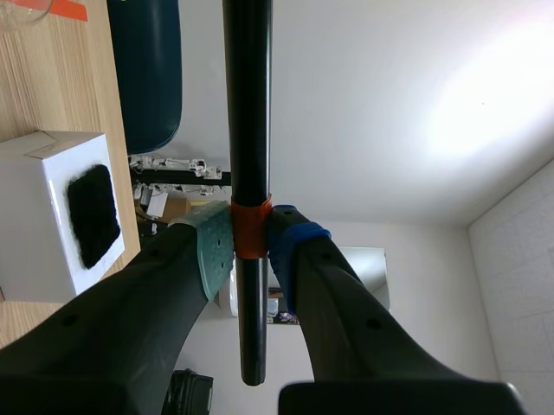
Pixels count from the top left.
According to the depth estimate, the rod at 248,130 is ten centimetres from the camera.
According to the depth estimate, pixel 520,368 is two hundred thirteen centimetres from the camera.
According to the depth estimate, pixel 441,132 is one hundred eighty-two centimetres from the camera.
